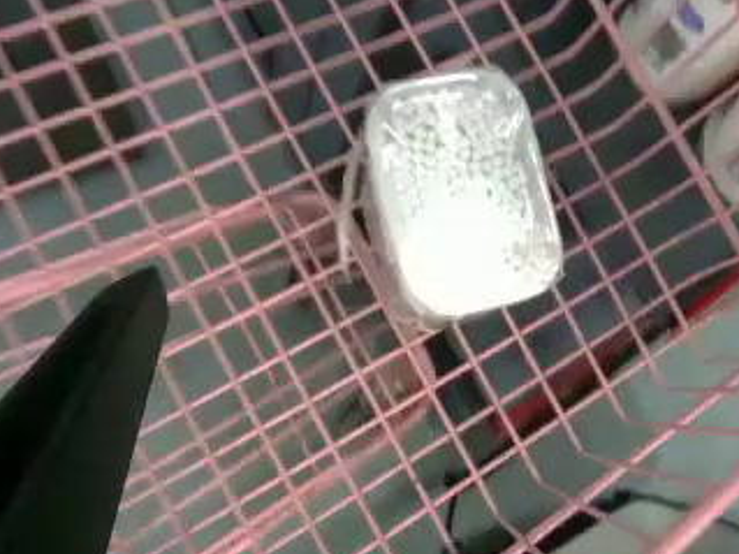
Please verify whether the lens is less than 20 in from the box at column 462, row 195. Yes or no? yes
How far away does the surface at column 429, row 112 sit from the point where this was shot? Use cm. 29.9 cm
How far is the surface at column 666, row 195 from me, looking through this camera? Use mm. 480 mm
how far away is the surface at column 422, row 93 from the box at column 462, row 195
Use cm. 4.3 cm
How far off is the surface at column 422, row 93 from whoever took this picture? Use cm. 30.1 cm
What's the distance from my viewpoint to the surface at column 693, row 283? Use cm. 47.9 cm
